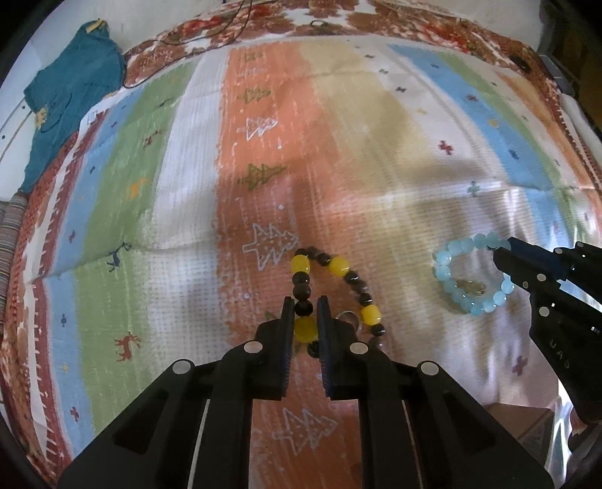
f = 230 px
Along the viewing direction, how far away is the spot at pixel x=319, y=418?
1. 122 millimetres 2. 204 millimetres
1. 122 millimetres
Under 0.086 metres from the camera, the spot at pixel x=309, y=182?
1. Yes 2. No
2. No
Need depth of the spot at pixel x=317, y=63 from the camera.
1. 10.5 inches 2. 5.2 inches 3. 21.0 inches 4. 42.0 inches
1. 10.5 inches
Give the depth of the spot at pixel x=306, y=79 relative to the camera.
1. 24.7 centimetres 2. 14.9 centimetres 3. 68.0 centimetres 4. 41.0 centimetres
1. 24.7 centimetres
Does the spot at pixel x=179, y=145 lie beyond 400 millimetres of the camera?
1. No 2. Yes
1. No
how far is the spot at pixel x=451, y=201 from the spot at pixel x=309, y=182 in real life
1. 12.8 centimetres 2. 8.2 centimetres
1. 12.8 centimetres
